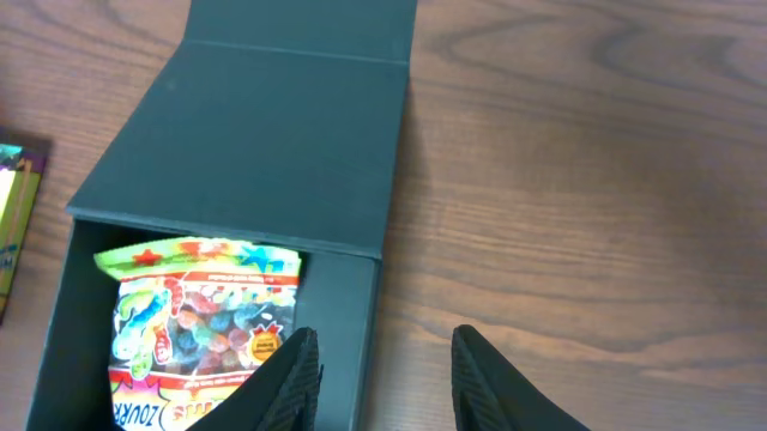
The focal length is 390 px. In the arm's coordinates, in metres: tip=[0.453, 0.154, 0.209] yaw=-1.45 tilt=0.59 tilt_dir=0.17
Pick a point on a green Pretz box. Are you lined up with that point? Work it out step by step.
Green Pretz box: at (22, 163)
Going straight down, the gripper lands at: (389, 302)
Error right in the image ≈ -0.294 m
Error up in the image ≈ 0.108 m
Image right, in the arm's axes = (cos(yaw), sin(yaw)) = (cos(-1.45), sin(-1.45)) = (0.121, -0.993)
Image up, in the arm's axes = (-sin(yaw), cos(yaw)) = (0.993, 0.121)
Move = error right × image right + error up × image up = -0.294 × (0.121, -0.993) + 0.108 × (0.993, 0.121) = (0.072, 0.305) m
Target = tip + move = (0.453, 0.154) + (0.072, 0.305) = (0.525, 0.459) m
Distance to move = √(0.072² + 0.305²) = 0.313 m
Lined up (within 0.02 m)? 0.313 ≥ 0.02, so no
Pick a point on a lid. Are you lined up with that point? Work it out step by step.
Lid: at (248, 157)
Going straight down, the gripper lands at: (389, 302)
Error right in the image ≈ -0.096 m
Error up in the image ≈ 0.100 m
Image right, in the arm's axes = (cos(yaw), sin(yaw)) = (cos(-1.45), sin(-1.45)) = (0.121, -0.993)
Image up, in the arm's axes = (-sin(yaw), cos(yaw)) = (0.993, 0.121)
Move = error right × image right + error up × image up = -0.096 × (0.121, -0.993) + 0.100 × (0.993, 0.121) = (0.088, 0.107) m
Target = tip + move = (0.453, 0.154) + (0.088, 0.107) = (0.541, 0.261) m
Distance to move = √(0.088² + 0.107²) = 0.139 m
Lined up (within 0.02 m)? 0.139 ≥ 0.02, so no
